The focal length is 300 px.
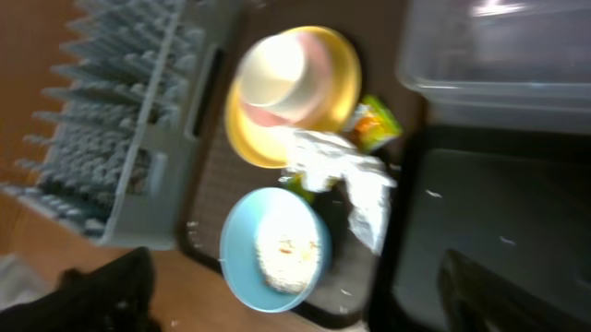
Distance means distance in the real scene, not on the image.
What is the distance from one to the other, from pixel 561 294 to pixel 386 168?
15.8cm

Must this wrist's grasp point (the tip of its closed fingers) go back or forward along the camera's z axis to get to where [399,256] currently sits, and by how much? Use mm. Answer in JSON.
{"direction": "forward", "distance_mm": 179}

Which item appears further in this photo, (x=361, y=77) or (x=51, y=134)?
(x=51, y=134)

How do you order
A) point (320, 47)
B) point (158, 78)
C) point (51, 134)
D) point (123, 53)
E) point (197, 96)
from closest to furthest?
1. point (320, 47)
2. point (158, 78)
3. point (197, 96)
4. point (123, 53)
5. point (51, 134)

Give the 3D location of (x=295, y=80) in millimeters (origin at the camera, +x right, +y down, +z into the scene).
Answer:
(2, -81, 288)

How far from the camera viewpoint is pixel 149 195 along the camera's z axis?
399 millimetres

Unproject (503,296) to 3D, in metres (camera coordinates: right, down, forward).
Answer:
(0.046, 0.028, 0.064)

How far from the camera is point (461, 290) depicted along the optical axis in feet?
0.261

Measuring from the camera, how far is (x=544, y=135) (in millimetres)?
206

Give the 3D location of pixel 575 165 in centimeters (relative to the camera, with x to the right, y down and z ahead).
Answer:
(21.3, 0.1, 22.3)

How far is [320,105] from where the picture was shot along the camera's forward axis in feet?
1.033

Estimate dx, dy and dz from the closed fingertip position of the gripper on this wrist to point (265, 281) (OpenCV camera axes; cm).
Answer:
(-3.0, 9.6, 23.8)

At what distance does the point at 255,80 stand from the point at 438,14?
0.575 ft

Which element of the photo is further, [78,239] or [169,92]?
[78,239]

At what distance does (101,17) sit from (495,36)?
2.141ft

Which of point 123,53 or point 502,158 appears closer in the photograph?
point 502,158

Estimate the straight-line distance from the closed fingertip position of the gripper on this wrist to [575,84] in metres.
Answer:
0.180

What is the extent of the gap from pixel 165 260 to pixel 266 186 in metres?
0.205

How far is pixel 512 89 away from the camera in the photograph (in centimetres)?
17.2

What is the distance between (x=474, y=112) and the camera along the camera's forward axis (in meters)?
0.236

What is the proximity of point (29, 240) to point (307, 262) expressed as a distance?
775 millimetres

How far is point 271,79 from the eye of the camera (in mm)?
301

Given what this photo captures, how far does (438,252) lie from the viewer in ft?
0.847

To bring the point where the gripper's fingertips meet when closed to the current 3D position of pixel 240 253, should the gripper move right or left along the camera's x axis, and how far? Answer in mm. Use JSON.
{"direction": "left", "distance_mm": 59}

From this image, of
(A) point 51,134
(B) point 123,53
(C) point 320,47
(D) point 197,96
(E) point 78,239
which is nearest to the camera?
(C) point 320,47

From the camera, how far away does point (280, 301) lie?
11.95 inches

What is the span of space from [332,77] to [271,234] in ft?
0.609
